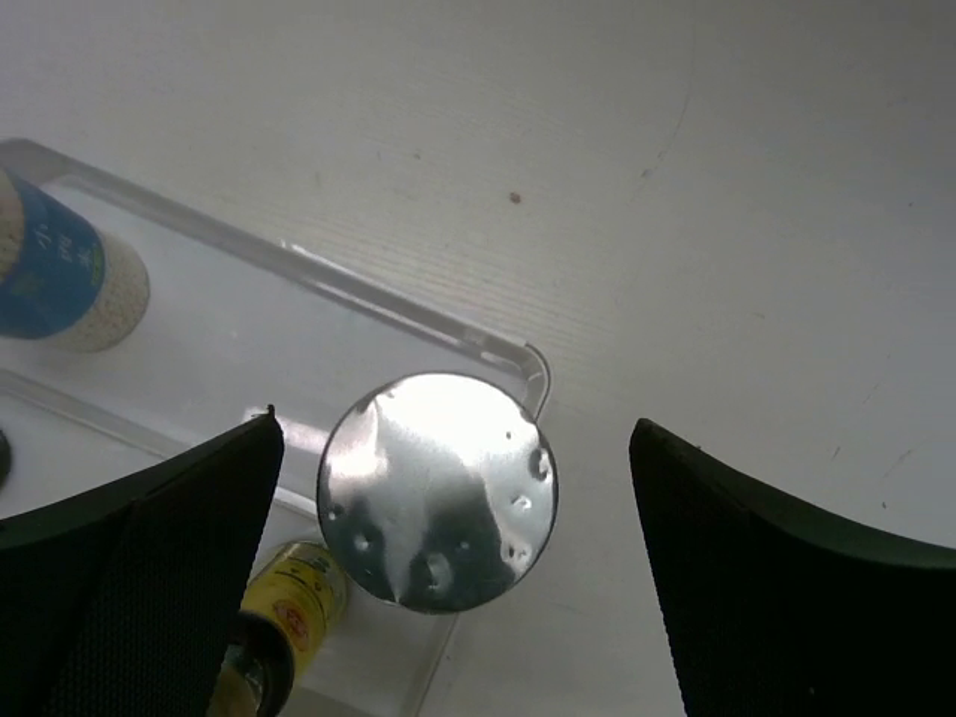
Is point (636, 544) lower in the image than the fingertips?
yes

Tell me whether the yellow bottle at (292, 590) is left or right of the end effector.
left

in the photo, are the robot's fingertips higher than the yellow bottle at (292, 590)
yes

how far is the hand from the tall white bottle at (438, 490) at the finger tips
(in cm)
1.7

